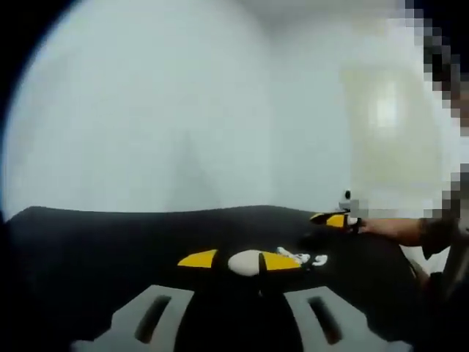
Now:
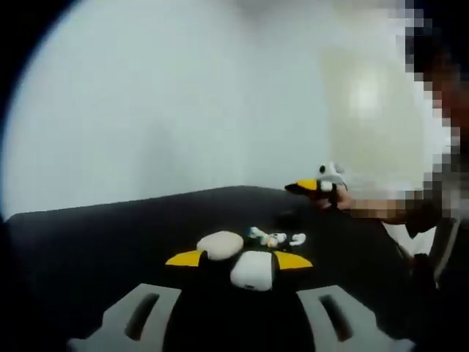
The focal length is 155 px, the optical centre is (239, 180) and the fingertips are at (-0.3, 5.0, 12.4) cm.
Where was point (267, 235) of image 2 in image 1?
[292, 255]
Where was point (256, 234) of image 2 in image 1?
[282, 253]
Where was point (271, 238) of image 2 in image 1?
[296, 258]
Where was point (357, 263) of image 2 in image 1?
[372, 283]
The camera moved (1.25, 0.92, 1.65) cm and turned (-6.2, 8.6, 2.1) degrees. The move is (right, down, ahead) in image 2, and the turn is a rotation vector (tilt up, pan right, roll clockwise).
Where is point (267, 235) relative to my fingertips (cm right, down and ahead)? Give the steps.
Same point in image 1: (292, 255)
Lens distortion: too large to triangulate
Estimated depth ≈ 22.1 cm
Right of the camera ≈ 4.2 cm
Down from the camera ≈ 8.3 cm
Offset = (right, down, depth) - fingertips = (4.2, 8.3, 22.1) - (-0.3, 5.0, 12.4) = (4.5, 3.3, 9.7) cm
Would the fingertips close on that exact spot? no
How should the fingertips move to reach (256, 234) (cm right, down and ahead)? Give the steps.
Same point in image 1: (282, 253)
Lens distortion: too large to triangulate
Estimated depth ≈ 23.9 cm
Right of the camera ≈ 2.7 cm
Down from the camera ≈ 8.7 cm
Offset = (right, down, depth) - fingertips = (2.7, 8.7, 23.9) - (-0.3, 5.0, 12.4) = (3.0, 3.7, 11.5) cm
Would the fingertips close on that exact spot? no
